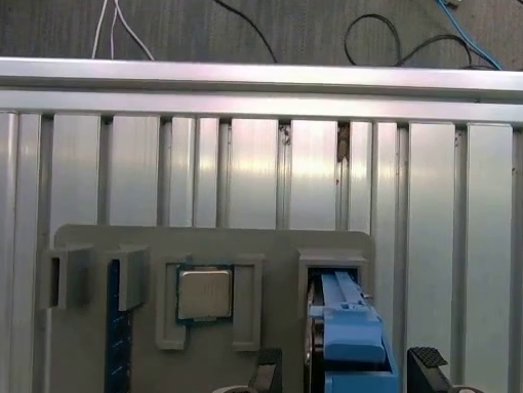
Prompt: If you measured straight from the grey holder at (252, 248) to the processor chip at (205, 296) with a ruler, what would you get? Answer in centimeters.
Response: Estimated: 4.1 centimeters.

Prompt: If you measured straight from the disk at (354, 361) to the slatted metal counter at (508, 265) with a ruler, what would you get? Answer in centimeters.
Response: Estimated: 19.7 centimeters.

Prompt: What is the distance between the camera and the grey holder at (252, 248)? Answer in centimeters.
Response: That's 26.3 centimeters.

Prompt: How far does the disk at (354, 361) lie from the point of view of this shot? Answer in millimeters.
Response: The disk at (354, 361) sits about 119 millimeters away.

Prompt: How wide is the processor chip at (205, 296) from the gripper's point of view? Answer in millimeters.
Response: About 32 millimeters, judging by the image.

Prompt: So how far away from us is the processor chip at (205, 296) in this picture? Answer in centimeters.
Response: Close to 25.3 centimeters.

